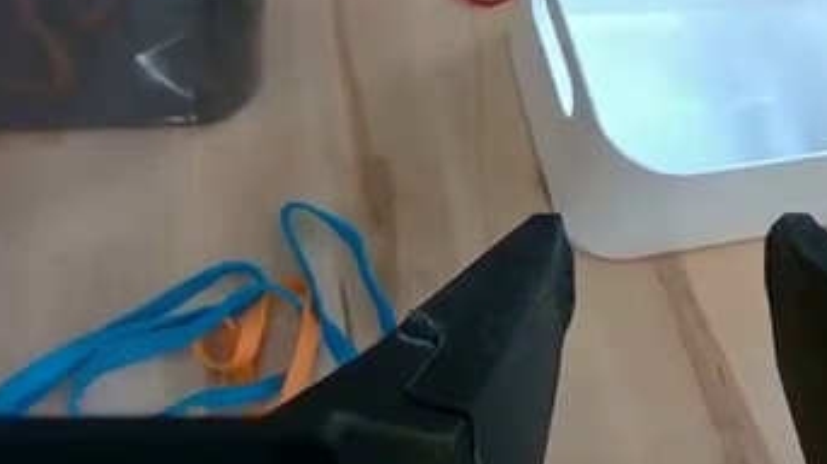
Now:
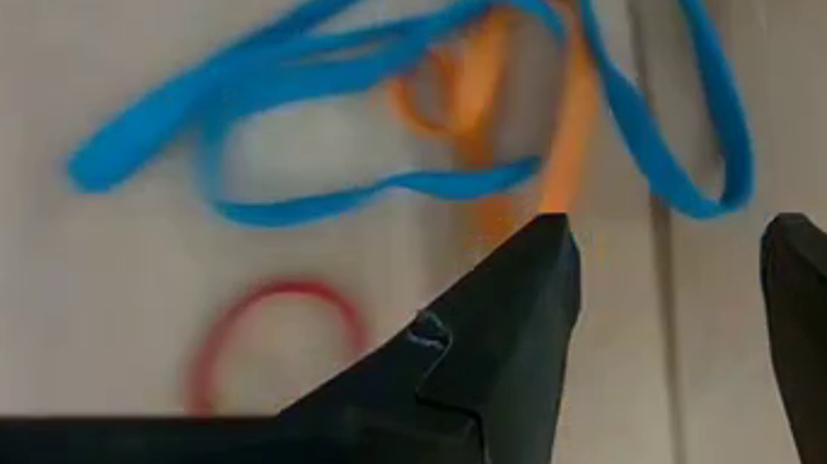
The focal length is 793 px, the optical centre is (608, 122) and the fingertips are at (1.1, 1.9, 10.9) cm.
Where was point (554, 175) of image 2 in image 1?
[290, 384]
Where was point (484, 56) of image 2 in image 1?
[254, 324]
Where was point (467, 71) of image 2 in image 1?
[244, 333]
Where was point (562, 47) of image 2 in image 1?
[300, 315]
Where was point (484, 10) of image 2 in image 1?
[257, 297]
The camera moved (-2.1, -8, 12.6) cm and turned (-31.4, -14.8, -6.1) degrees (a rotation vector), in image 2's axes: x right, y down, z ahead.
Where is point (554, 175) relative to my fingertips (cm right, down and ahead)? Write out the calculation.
Match in image 1: (290, 384)
Lens distortion: small
Without the rotation = (290, 384) rotated by (31.4, 14.8, 6.1) degrees = (516, -89)
Disparity in y = -89 - 175 = -264 px
Pixels from centre = -89 - 122 = -211 px
Depth = (focal length * move down - pixels from centre * move ahead) / disparity = (793 * (-8) - (-211) * 12.6) / (-264) = (-6344 - (-2658.6)) / (-264) = -3685.4 / (-264) = 14.0 cm
Right of the camera = (x - centre x) * depth / focal length = (554 - 608) * 14.0 / 793 = -1.0 cm
Down from the camera = (y - centre y) * depth / focal length = (175 - 122) * 14.0 / 793 = 0.9 cm
From the fingertips = (right, down, depth) - fingertips = (-1.0, 0.9, 14.0) - (1.1, 1.9, 10.9) = (-2.1, -1.0, 3.1) cm
Between the fingers? no
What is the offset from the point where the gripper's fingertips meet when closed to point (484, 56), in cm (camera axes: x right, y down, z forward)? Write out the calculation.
Match in image 1: (254, 324)
Lens distortion: small
Without the rotation = (254, 324) rotated by (31.4, 14.8, 6.1) degrees = (482, -149)
Disparity in y = -149 - 56 = -205 px
Pixels from centre = -149 - 122 = -271 px
Depth = (focal length * move down - pixels from centre * move ahead) / disparity = (793 * (-8) - (-271) * 12.6) / (-205) = (-6344 - (-3414.6)) / (-205) = -2929.4 / (-205) = 14.3 cm
Right of the camera = (x - centre x) * depth / focal length = (484 - 608) * 14.3 / 793 = -2.2 cm
Down from the camera = (y - centre y) * depth / focal length = (56 - 122) * 14.3 / 793 = -1.2 cm
From the fingertips = (right, down, depth) - fingertips = (-2.2, -1.2, 14.3) - (1.1, 1.9, 10.9) = (-3.3, -3.1, 3.4) cm
Between the fingers? no
